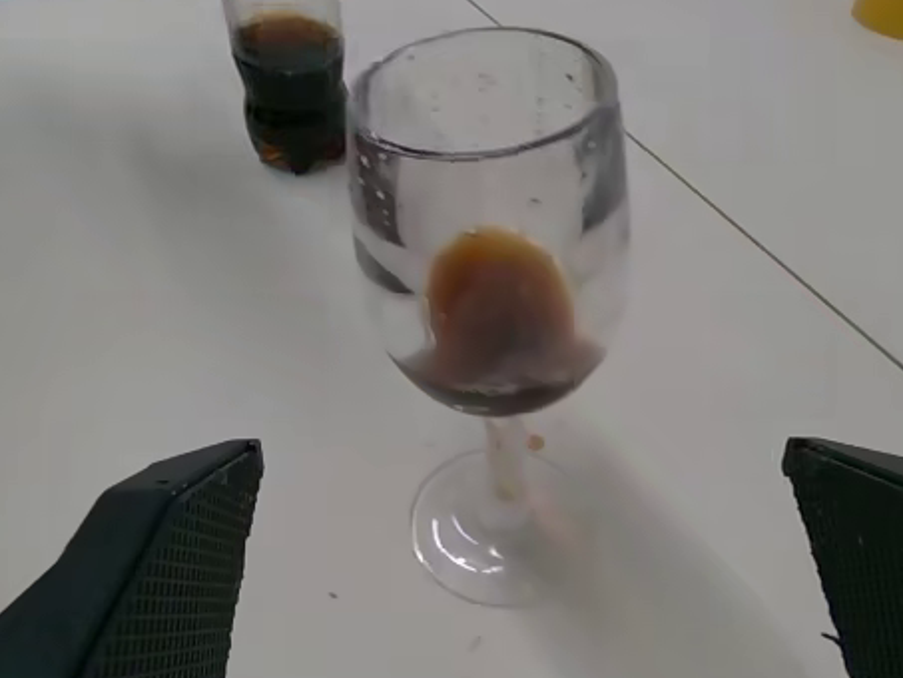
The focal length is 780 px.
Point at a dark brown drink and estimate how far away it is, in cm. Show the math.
Pixel: (288, 54)
Edges: (280, 12), (311, 168)
Size in pixels = sqrt((311 - 280)^2 + (168 - 12)^2) = 159 px
True size ≈ 7.9 cm
Distance = focal length * true size / size in pixels = 780 * 7.9 / 159 = 38.8 cm
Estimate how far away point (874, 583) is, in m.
0.083
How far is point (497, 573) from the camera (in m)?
0.264
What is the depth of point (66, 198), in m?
0.426
